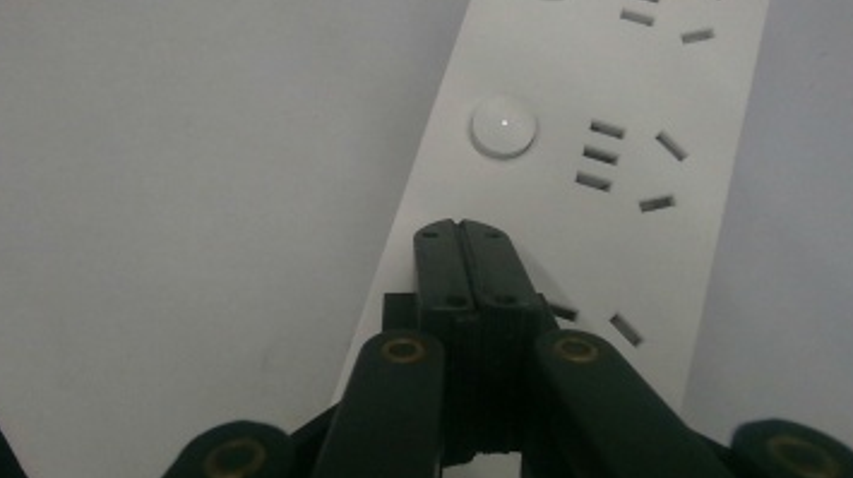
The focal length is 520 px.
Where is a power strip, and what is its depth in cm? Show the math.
Pixel: (580, 142)
Edge pixels: (424, 136), (724, 200)
Size in pixels = √((724 - 424)² + (200 - 136)²) = 307 px
Actual size ≈ 6.5 cm
Depth = focal length · actual size / size in pixels = 520 · 6.5 / 307 = 11.0 cm
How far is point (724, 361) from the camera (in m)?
0.134
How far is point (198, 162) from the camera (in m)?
0.149
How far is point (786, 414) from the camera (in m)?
0.131
